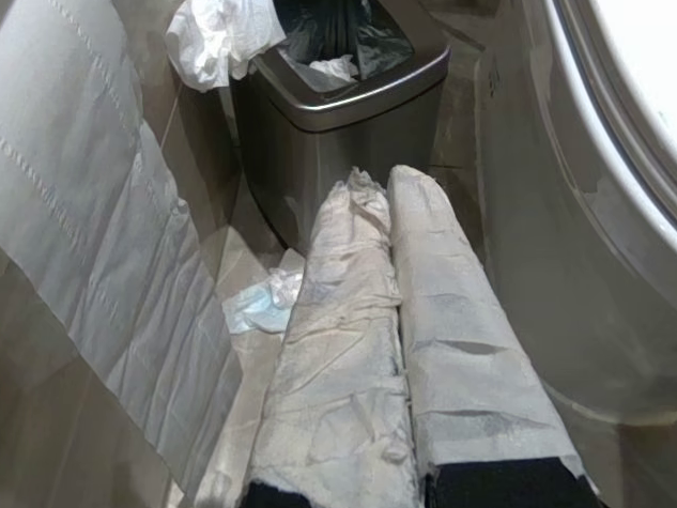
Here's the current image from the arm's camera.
Which is closer to where the photo was taken from, pixel (177, 402) or pixel (600, 227)? Pixel (177, 402).
Please report the distance between the lens and pixel (666, 50). 16.3 inches.
I'd like the distance from the camera to pixel (82, 472). 19.5 inches.
Can you estimate how far pixel (81, 379) is from pixel (274, 125)? 12.0 inches.
Estimate the camera's range to pixel (274, 125). 26.0 inches.
Is pixel (439, 39) more in the foreground than pixel (81, 379)? No.
